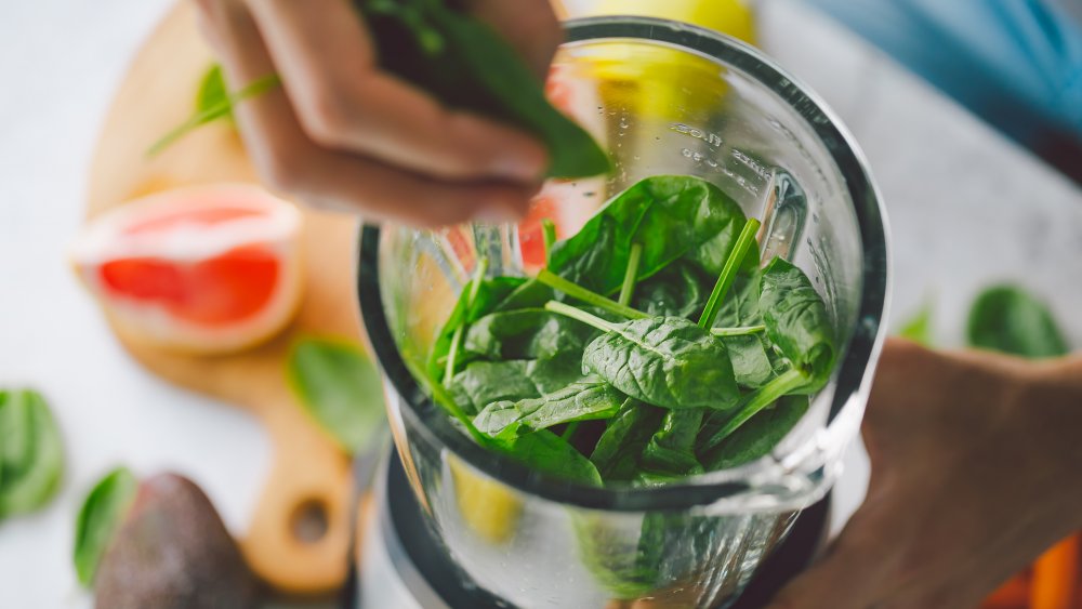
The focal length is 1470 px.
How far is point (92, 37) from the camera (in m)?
0.769
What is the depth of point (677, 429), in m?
0.380
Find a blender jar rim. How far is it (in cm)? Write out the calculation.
Location: (846, 367)
Opposite edges: (474, 466), (846, 129)
Size in pixels = √((846 − 474)² + (466 − 129)²) = 502 px
Physical size ≈ 13.0 cm
Distance from the camera = focal length × physical size / size in pixels = 1470 × 13.0 / 502 = 38.1 cm
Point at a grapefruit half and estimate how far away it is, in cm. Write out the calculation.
Location: (196, 266)
Opposite edges: (75, 264), (300, 266)
Size in pixels = √((300 − 75)² + (266 − 264)²) = 225 px
Physical size ≈ 9.7 cm
Distance from the camera = focal length × physical size / size in pixels = 1470 × 9.7 / 225 = 63.4 cm
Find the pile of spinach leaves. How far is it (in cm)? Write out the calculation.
Location: (638, 344)
Opposite edges: (427, 386), (823, 305)
Size in pixels = √((823 − 427)² + (386 − 305)²) = 404 px
Physical size ≈ 11.0 cm
Distance from the camera = focal length × physical size / size in pixels = 1470 × 11.0 / 404 = 40.0 cm
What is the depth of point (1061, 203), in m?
0.657
